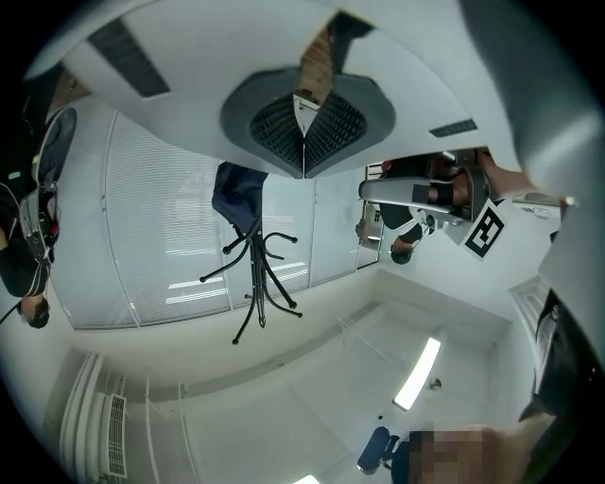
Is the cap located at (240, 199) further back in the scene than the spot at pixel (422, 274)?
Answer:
No.
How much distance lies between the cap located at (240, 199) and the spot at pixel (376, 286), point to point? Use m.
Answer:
Roughly 3.64 m.
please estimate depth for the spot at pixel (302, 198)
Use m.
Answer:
Close to 1.61 m.
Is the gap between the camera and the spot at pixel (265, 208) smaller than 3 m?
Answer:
Yes.
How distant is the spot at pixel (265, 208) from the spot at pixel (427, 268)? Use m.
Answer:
Best guess: 3.01 m.
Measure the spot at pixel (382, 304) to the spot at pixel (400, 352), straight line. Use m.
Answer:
Looks like 1.27 m.
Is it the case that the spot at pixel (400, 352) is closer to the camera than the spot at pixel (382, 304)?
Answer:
Yes.
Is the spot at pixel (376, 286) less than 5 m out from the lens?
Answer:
Yes.
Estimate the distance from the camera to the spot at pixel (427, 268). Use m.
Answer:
I'd estimate 2.20 m.
